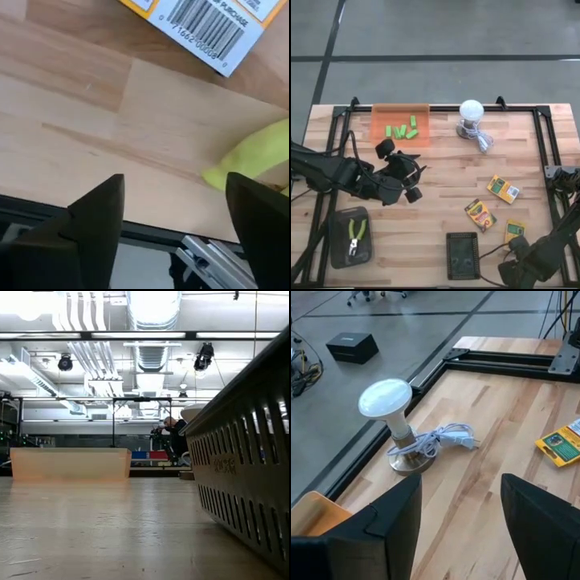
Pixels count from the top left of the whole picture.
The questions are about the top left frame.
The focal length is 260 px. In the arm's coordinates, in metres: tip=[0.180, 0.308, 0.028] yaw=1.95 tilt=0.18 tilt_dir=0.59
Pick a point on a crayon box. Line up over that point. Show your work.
Crayon box: pixel (213, 22)
Going straight down, the gripper lands at: (173, 143)
Gap right in the image ≈ 0.013 m
Gap up in the image ≈ 0.060 m
Image right, in the arm's axes = (cos(yaw), sin(yaw)) = (cos(1.95), sin(1.95)) = (-0.370, 0.929)
Image up, in the arm's axes = (-sin(yaw), cos(yaw)) = (-0.929, -0.370)
Move = gap right × image right + gap up × image up = 0.013 × (-0.370, 0.929) + 0.060 × (-0.929, -0.370) = (-0.061, -0.010) m
Target = tip + move = (0.180, 0.308) + (-0.061, -0.010) = (0.119, 0.298) m
Length of the move = √((-0.061)² + (-0.010)²) = 0.062 m
Lined up to begin with (within 0.02 m)? 0.062 ≥ 0.02, so no
